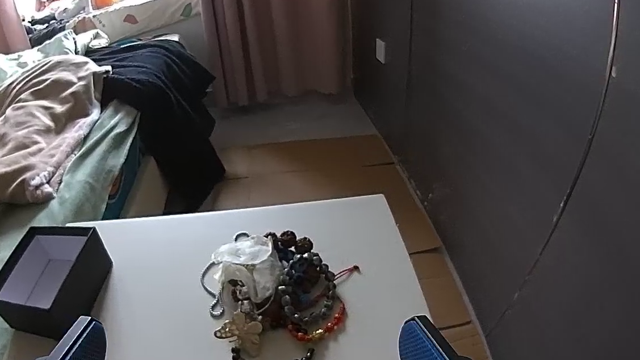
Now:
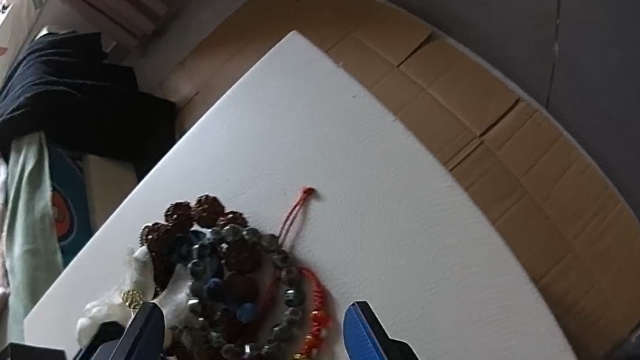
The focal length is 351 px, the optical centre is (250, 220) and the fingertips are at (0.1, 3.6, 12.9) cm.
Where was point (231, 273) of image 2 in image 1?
[306, 278]
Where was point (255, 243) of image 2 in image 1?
[323, 272]
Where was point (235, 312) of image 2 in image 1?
[300, 295]
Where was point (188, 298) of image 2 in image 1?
[282, 274]
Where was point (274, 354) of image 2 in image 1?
[306, 324]
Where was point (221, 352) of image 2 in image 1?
[285, 308]
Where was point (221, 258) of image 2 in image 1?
[307, 267]
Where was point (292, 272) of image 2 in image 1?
[334, 294]
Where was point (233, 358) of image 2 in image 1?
[289, 314]
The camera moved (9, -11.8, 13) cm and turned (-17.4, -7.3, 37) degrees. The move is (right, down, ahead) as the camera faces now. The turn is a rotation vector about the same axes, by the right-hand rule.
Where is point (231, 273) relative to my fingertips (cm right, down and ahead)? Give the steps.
Match in image 1: (306, 278)
Lens distortion: small
Without the rotation = (306, 278) rotated by (17.4, 7.3, -37) degrees = (342, 116)
Parallax in y = 116 − 273 = -157 px
Pixels from centre = 116 − 220 = -104 px
Depth = (focal length × move down − pixels from centre × move ahead) / parallax = (351 × (-11.8) − (-104) × 13) / (-157) = (-4141.8 − (-1352)) / (-157) = -2789.8 / (-157) = 17.8 cm
Right of the camera = (x − centre x) × depth / focal length = (231 − 250) × 17.8 / 351 = -1.0 cm
Down from the camera = (y − centre y) × depth / focal length = (273 − 220) × 17.8 / 351 = 2.7 cm
Offset = (right, down, depth) − fingertips = (-1.0, 2.7, 17.8) − (0.1, 3.6, 12.9) = (-1.1, -0.9, 4.9) cm
Between the fingers? no
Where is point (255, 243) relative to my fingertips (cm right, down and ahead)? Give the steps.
Match in image 1: (323, 272)
Lens distortion: small
Without the rotation = (323, 272) rotated by (17.4, 7.3, -37) degrees = (354, 99)
Parallax in y = 99 − 243 = -144 px
Pixels from centre = 99 − 220 = -121 px
Depth = (focal length × move down − pixels from centre × move ahead) / parallax = (351 × (-11.8) − (-121) × 13) / (-144) = (-4141.8 − (-1573)) / (-144) = -2568.8 / (-144) = 17.8 cm
Right of the camera = (x − centre x) × depth / focal length = (255 − 250) × 17.8 / 351 = 0.3 cm
Down from the camera = (y − centre y) × depth / focal length = (243 − 220) × 17.8 / 351 = 1.2 cm
Offset = (right, down, depth) − fingertips = (0.3, 1.2, 17.8) − (0.1, 3.6, 12.9) = (0.2, -2.4, 4.9) cm
Between the fingers? no
